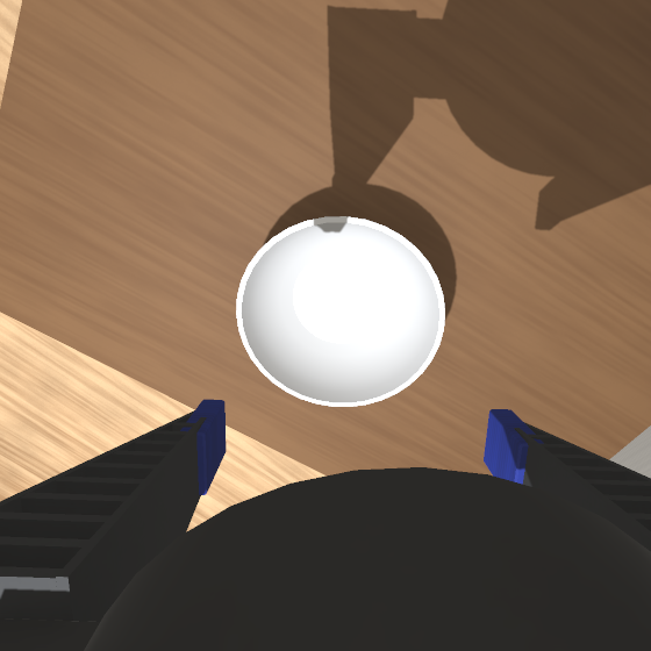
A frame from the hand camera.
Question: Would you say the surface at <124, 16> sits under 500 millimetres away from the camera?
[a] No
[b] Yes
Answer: [b]

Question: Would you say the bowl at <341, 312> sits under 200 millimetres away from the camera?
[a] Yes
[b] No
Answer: [b]

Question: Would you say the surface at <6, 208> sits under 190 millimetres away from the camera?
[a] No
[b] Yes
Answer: [a]

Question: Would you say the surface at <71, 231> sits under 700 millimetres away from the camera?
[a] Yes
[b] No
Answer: [a]

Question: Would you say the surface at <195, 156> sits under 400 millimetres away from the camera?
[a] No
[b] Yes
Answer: [b]

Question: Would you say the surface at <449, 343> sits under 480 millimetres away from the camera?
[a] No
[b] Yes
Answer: [b]

